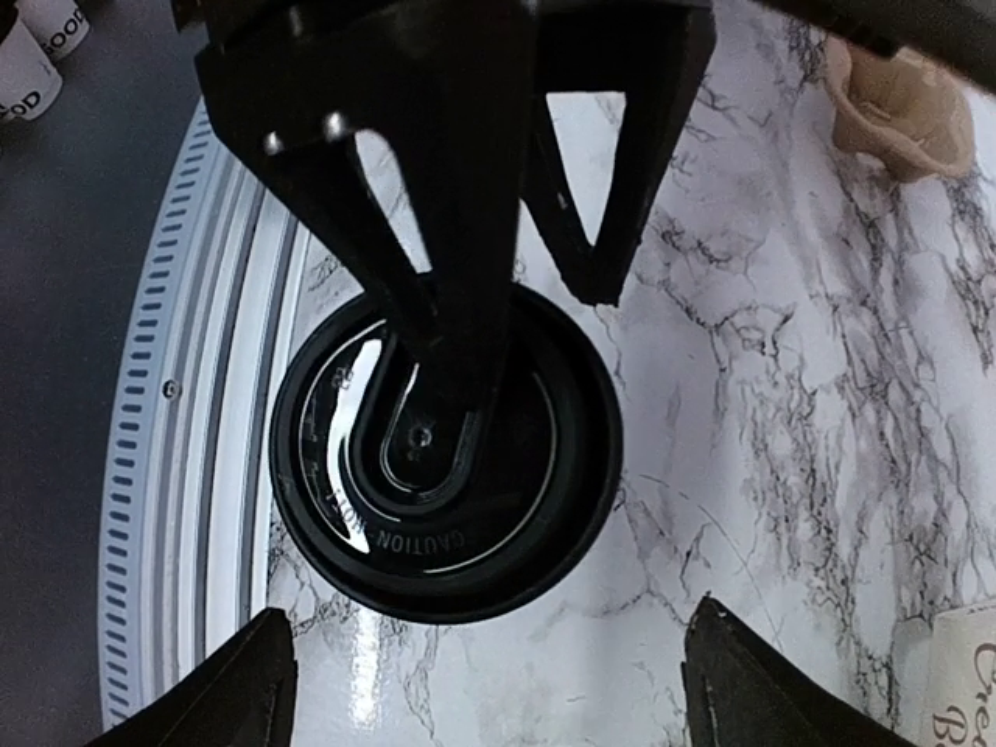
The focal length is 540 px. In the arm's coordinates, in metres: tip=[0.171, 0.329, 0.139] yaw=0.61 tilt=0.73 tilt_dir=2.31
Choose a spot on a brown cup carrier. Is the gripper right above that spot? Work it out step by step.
Brown cup carrier: at (904, 112)
Spot straight below the gripper: (500, 624)
Offset right in the image ≈ 0.258 m
Offset up in the image ≈ 0.245 m
Image right, in the arm's axes = (cos(yaw), sin(yaw)) = (cos(0.61), sin(0.61)) = (0.820, 0.573)
Image up, in the arm's axes = (-sin(yaw), cos(yaw)) = (-0.573, 0.820)
Move = offset right × image right + offset up × image up = 0.258 × (0.820, 0.573) + 0.245 × (-0.573, 0.820) = (0.071, 0.349) m
New position = tip + move = (0.171, 0.329) + (0.071, 0.349) = (0.242, 0.678) m
Length of the move = √(0.071² + 0.349²) = 0.356 m
Lined up (within 0.02 m)? 0.356 ≥ 0.02, so no
